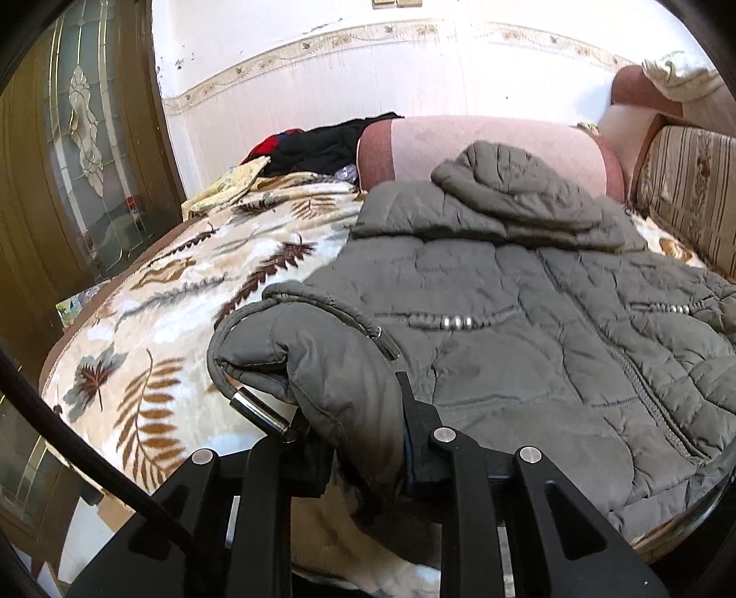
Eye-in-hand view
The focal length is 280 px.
> pixel (333,152) further from lens than pixel (416,164)
Reply YES or NO.
YES
> What's the distance to pixel (217,432) from the camera position?
18.9cm
> Tell me which of pixel (237,435) and pixel (295,277) is more distant from the lens.
pixel (295,277)
> depth from camera for pixel (591,313)
20.3cm
> How far does pixel (473,163) lie from the point of view of this shot?
38.9cm
